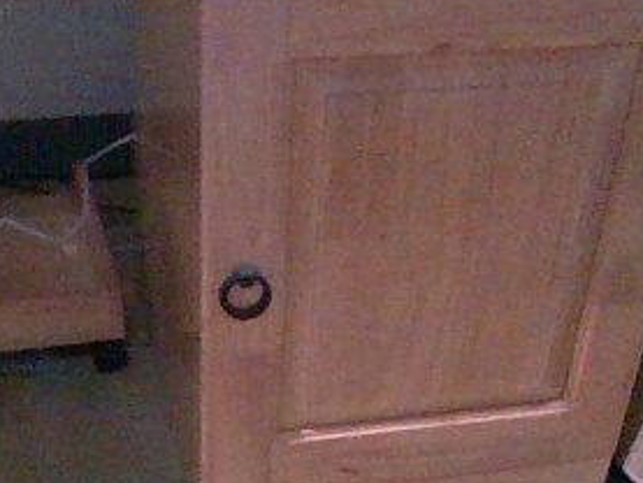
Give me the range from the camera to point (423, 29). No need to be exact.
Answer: 27 inches
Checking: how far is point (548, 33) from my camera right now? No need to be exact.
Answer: 28 inches
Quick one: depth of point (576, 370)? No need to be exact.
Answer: 33 inches
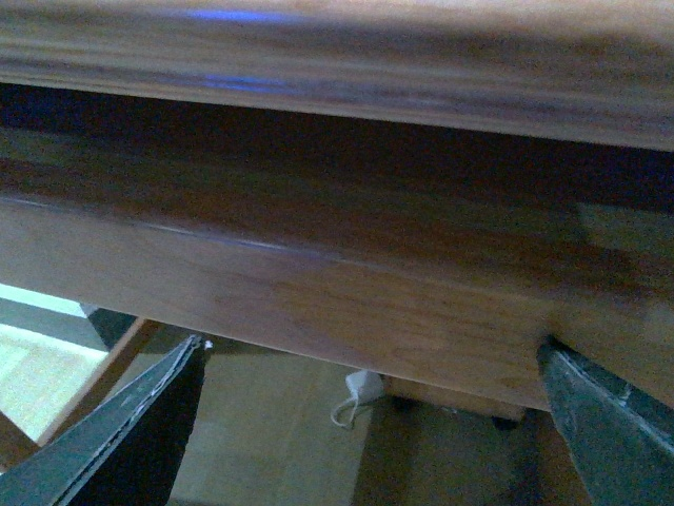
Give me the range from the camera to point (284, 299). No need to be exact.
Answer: 5 inches
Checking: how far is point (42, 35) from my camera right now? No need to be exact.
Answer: 3 inches
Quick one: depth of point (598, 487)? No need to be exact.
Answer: 3 inches
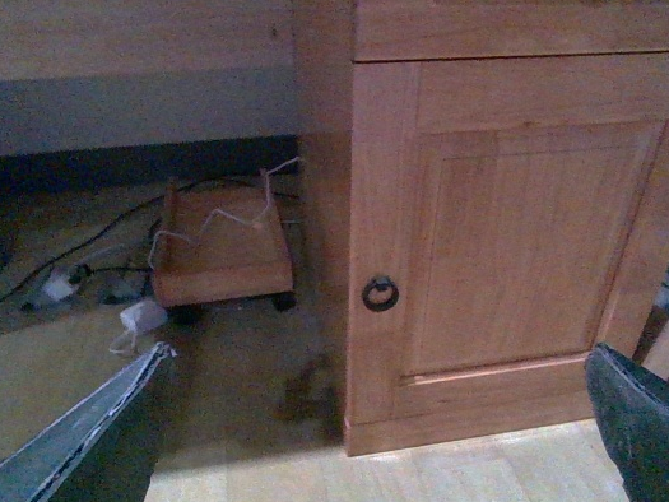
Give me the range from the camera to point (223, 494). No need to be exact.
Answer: 26 inches
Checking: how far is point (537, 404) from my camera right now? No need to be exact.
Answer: 28 inches
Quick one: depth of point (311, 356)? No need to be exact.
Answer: 35 inches
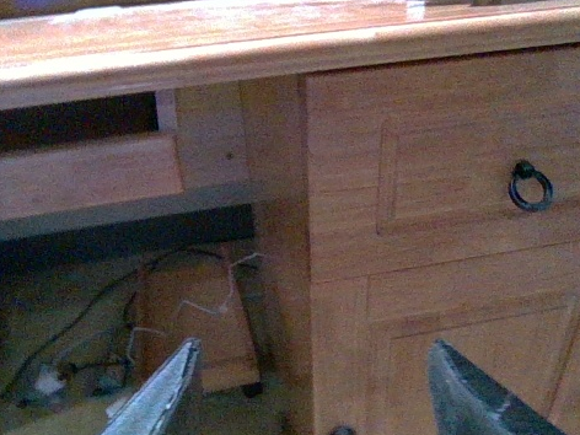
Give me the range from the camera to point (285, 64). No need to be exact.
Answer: 14 inches
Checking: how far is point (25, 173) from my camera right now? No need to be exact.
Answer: 14 inches
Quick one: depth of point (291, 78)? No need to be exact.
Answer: 16 inches
